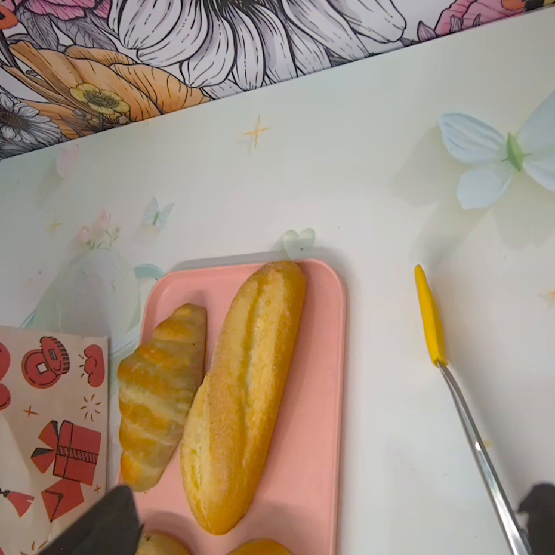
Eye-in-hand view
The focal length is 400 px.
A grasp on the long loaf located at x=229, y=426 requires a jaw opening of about 63 mm.
